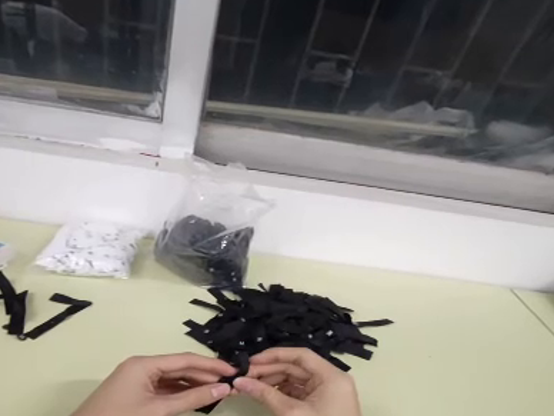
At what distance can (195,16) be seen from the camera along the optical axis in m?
0.595

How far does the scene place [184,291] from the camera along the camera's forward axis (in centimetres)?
54.9

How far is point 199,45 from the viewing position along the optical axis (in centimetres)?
61.0

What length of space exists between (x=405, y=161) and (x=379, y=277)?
241mm

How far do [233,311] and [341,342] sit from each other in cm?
13.3

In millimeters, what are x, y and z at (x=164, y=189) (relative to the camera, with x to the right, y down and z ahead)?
(-174, -34, 690)

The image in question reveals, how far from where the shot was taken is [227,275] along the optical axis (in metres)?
0.569

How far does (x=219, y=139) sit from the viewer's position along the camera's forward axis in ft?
2.378

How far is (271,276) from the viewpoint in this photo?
641 millimetres

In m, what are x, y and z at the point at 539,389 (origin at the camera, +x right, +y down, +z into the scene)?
(0.302, 0.277, 0.503)

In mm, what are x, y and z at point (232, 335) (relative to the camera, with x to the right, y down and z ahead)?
(-50, 187, 468)

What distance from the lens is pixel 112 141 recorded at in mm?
683

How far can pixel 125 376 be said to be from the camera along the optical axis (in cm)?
30.5

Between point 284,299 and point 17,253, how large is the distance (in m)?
0.362

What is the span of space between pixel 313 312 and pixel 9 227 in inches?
18.73

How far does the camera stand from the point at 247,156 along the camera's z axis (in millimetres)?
732
